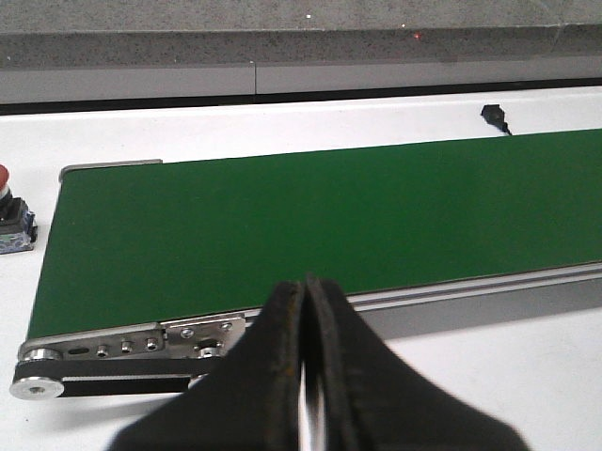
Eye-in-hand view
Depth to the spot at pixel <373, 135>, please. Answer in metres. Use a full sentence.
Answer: The spot at pixel <373, 135> sits 0.55 m from the camera.
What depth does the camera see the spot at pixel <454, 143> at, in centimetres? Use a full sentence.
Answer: From the lens, the spot at pixel <454, 143> is about 43 cm away.
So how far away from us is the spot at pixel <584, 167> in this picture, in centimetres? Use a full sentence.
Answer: The camera sees the spot at pixel <584, 167> at a depth of 42 cm.
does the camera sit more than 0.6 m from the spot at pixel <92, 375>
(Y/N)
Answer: N
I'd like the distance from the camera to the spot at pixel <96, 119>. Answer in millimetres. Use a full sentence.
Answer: Looking through the camera, the spot at pixel <96, 119> is about 535 mm away.
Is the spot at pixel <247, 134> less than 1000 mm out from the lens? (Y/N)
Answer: Y
